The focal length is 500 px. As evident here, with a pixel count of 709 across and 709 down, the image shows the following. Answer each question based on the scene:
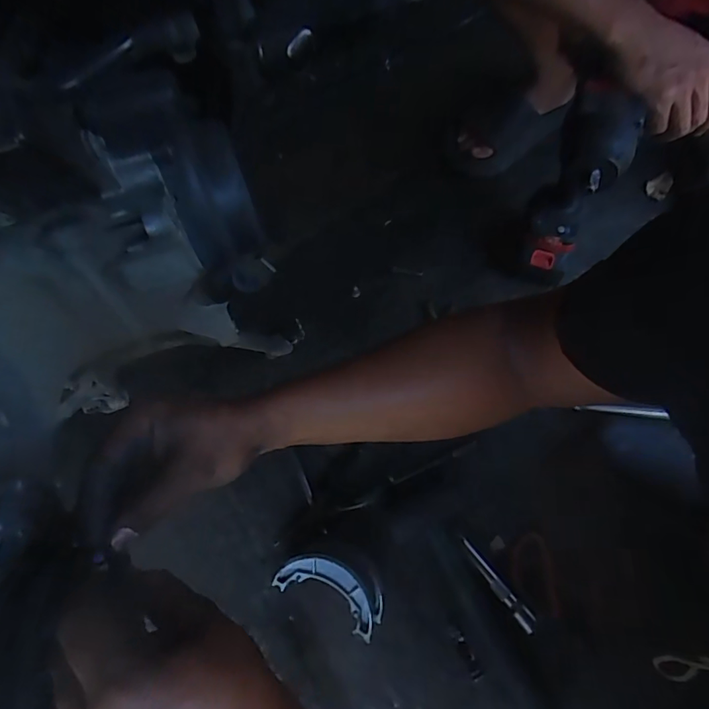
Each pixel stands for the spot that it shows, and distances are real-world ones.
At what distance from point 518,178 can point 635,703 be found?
736 millimetres

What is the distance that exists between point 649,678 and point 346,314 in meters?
0.527

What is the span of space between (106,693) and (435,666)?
0.425m

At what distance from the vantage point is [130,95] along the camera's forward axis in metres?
0.362

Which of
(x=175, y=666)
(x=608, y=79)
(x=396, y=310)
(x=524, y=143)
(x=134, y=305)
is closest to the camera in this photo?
(x=175, y=666)

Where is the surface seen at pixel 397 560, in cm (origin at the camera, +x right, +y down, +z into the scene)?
(4.9, 23.3, 57.7)

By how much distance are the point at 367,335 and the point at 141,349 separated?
315 mm

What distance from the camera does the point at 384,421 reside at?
38.0 cm

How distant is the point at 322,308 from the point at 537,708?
1.731 feet

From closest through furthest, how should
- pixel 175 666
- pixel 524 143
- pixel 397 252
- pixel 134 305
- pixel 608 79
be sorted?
pixel 175 666, pixel 134 305, pixel 608 79, pixel 524 143, pixel 397 252

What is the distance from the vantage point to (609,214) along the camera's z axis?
2.667ft

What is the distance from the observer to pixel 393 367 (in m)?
0.368

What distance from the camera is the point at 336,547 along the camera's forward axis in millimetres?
583

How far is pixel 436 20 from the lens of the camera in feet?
3.286

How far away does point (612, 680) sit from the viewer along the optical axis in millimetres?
497

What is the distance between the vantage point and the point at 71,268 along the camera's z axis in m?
0.401

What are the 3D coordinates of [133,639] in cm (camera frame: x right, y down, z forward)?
(-10.2, 13.0, 23.2)

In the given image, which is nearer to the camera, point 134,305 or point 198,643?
point 198,643

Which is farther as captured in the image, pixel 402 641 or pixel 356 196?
pixel 356 196

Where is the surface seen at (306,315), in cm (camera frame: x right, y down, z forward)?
(-7.1, -5.8, 73.0)

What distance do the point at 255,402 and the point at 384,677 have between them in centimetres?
37.7

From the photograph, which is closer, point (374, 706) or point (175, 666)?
point (175, 666)

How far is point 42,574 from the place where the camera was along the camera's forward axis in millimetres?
283
